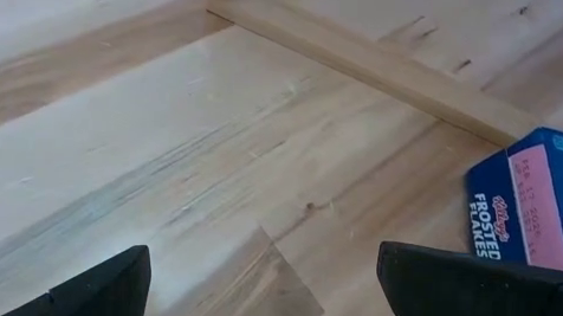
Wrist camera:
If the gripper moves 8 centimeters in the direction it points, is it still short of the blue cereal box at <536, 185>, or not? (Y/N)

N

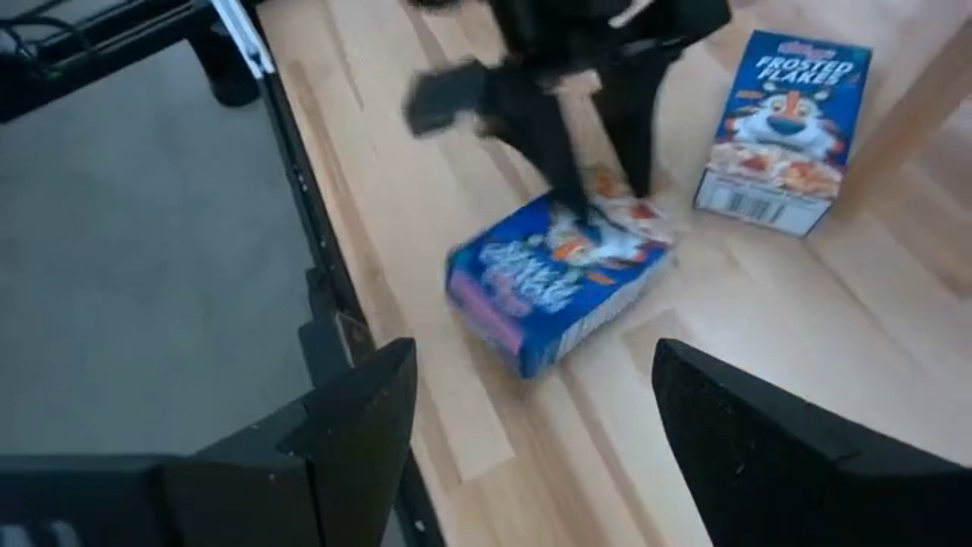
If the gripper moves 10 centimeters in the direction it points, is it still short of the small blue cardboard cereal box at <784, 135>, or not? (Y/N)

Y

